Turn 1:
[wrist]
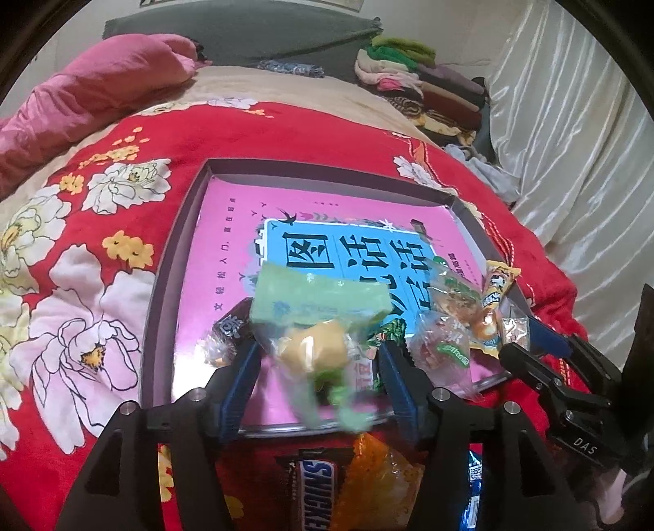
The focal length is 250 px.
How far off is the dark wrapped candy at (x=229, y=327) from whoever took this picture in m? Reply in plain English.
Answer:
The depth at the dark wrapped candy at (x=229, y=327) is 0.118 metres.
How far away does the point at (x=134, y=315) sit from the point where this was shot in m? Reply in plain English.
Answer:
The camera sees the point at (x=134, y=315) at a depth of 0.125 metres.
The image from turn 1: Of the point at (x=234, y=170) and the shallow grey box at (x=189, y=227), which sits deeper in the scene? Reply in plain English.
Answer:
Checking the point at (x=234, y=170) against the shallow grey box at (x=189, y=227), the farther from the camera turns out to be the point at (x=234, y=170).
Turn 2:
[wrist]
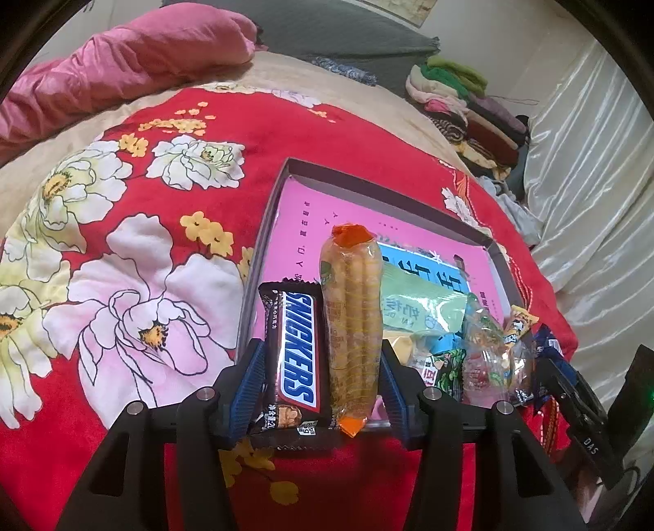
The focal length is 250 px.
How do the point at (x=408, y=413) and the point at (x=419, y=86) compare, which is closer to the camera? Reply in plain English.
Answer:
Looking at the point at (x=408, y=413) and the point at (x=419, y=86), the camera sits closer to the point at (x=408, y=413).
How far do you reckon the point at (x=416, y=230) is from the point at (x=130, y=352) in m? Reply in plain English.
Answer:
The point at (x=416, y=230) and the point at (x=130, y=352) sit about 0.292 metres from each other.
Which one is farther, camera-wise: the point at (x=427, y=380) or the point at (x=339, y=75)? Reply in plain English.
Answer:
Between the point at (x=427, y=380) and the point at (x=339, y=75), the more distant from the lens is the point at (x=339, y=75).
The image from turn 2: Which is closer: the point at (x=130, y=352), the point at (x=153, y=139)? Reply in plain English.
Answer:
Comparing the point at (x=130, y=352) with the point at (x=153, y=139), the nearer to the camera is the point at (x=130, y=352).
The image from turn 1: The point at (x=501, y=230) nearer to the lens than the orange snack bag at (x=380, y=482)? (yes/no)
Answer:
No
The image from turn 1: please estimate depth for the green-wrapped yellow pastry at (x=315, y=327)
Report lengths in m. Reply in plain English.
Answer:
The depth at the green-wrapped yellow pastry at (x=315, y=327) is 0.110 metres.
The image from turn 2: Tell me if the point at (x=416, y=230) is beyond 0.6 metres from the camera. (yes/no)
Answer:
No
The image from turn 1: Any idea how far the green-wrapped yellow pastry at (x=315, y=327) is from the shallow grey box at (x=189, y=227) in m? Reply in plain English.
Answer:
The distance of the green-wrapped yellow pastry at (x=315, y=327) from the shallow grey box at (x=189, y=227) is about 0.129 metres.
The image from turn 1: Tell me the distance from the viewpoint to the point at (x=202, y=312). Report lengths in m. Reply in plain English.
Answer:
Seen from the camera, the point at (x=202, y=312) lies at a depth of 0.145 metres.
